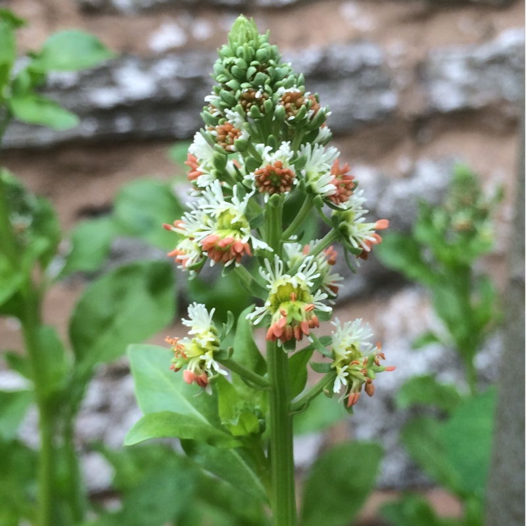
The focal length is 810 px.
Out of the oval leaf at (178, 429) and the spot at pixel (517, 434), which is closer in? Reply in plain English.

The oval leaf at (178, 429) is in front.

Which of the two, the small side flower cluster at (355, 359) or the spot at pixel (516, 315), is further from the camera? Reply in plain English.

The spot at pixel (516, 315), by depth.

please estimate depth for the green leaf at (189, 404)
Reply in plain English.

Maybe 0.115 m.

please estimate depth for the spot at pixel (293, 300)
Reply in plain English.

Looks like 0.096 m.

